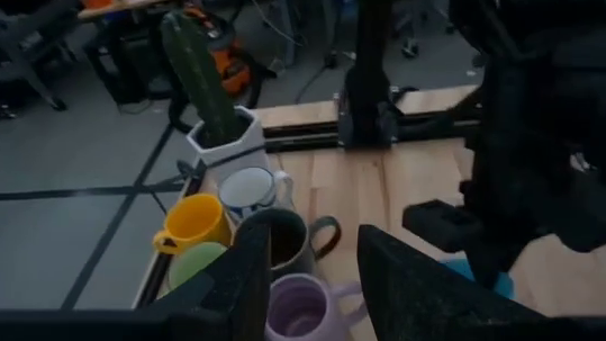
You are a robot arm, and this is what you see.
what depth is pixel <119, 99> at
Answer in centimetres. 303.7 centimetres
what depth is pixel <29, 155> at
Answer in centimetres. 267.3 centimetres
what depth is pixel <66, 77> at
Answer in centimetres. 368.8 centimetres
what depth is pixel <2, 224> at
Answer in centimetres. 212.6 centimetres
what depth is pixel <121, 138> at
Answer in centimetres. 263.8 centimetres
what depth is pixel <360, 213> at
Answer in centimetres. 65.8 centimetres
